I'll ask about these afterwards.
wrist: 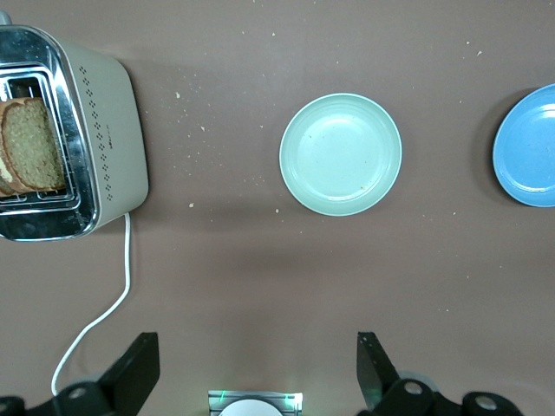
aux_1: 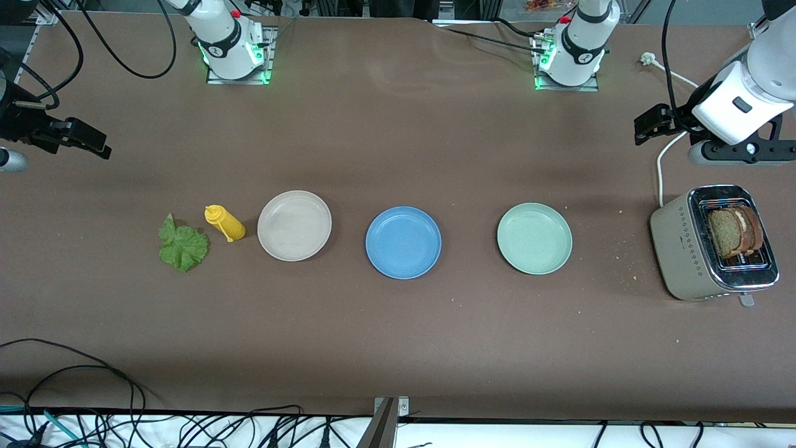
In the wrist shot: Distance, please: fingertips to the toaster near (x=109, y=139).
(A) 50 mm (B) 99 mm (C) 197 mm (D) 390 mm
(D)

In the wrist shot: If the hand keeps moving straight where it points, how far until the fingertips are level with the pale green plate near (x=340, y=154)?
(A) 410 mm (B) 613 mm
(A)

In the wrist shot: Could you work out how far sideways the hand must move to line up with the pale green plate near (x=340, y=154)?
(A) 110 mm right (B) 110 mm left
(A)

